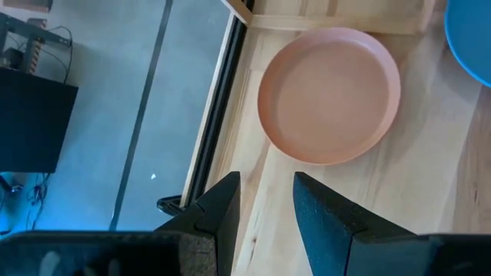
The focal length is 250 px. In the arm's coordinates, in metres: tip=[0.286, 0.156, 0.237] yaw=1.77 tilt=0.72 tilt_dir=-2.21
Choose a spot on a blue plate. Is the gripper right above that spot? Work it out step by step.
Blue plate: pixel (468, 16)
Spot straight below the gripper: (353, 182)
Gap right in the image ≈ 0.130 m
Gap up in the image ≈ 0.174 m
Image right, in the arm's axes = (cos(yaw), sin(yaw)) = (cos(1.77), sin(1.77)) = (-0.198, 0.980)
Image up, in the arm's axes = (-sin(yaw), cos(yaw)) = (-0.980, -0.198)
Move = gap right × image right + gap up × image up = 0.130 × (-0.198, 0.980) + 0.174 × (-0.980, -0.198) = (-0.196, 0.093) m
Goal = tip + move = (0.286, 0.156) + (-0.196, 0.093) = (0.090, 0.249) m
Length of the move = √((-0.196)² + 0.093²) = 0.217 m
Lined up (within 0.02 m)? 0.217 ≥ 0.02, so no
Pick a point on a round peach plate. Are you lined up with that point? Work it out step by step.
Round peach plate: pixel (330, 87)
Spot straight below the gripper: (353, 182)
Gap right in the image ≈ -0.020 m
Gap up in the image ≈ 0.129 m
Image right, in the arm's axes = (cos(yaw), sin(yaw)) = (cos(1.77), sin(1.77)) = (-0.198, 0.980)
Image up, in the arm's axes = (-sin(yaw), cos(yaw)) = (-0.980, -0.198)
Move = gap right × image right + gap up × image up = -0.020 × (-0.198, 0.980) + 0.129 × (-0.980, -0.198) = (-0.122, -0.045) m
Goal = tip + move = (0.286, 0.156) + (-0.122, -0.045) = (0.164, 0.111) m
Length of the move = √((-0.122)² + (-0.045)²) = 0.130 m
Lined up (within 0.02 m)? 0.130 ≥ 0.02, so no
